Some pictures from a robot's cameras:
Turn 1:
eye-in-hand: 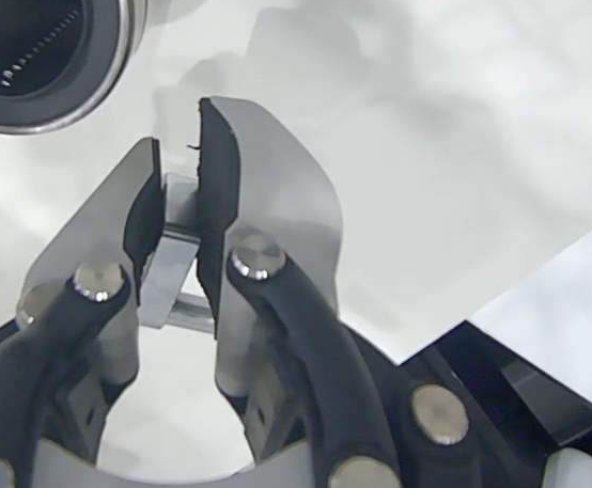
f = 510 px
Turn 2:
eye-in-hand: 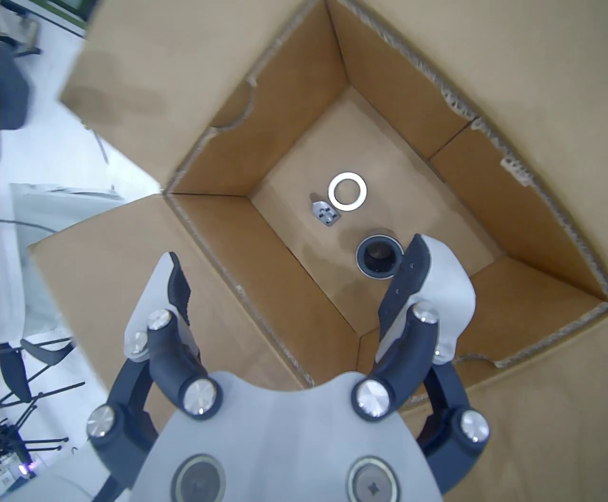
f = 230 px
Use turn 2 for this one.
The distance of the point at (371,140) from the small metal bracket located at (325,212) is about 0.111 m.
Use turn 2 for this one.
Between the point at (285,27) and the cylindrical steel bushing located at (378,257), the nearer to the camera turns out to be the point at (285,27).
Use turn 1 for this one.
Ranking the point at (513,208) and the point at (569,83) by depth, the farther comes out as the point at (513,208).
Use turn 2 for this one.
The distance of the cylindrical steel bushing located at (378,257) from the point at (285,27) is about 0.266 m.
